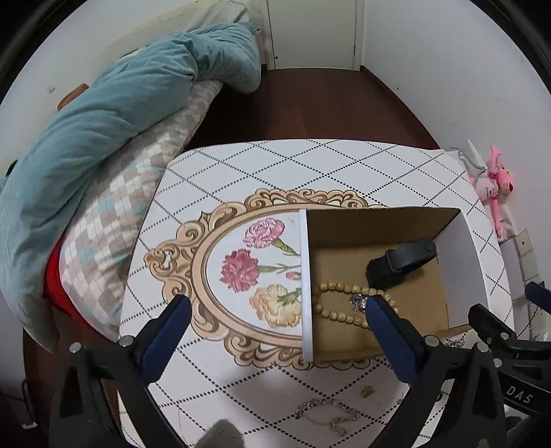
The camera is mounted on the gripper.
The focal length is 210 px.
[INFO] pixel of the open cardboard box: (305,282)
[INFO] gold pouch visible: No.
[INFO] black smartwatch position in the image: (399,263)
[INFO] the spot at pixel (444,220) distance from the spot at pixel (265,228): 8 in.
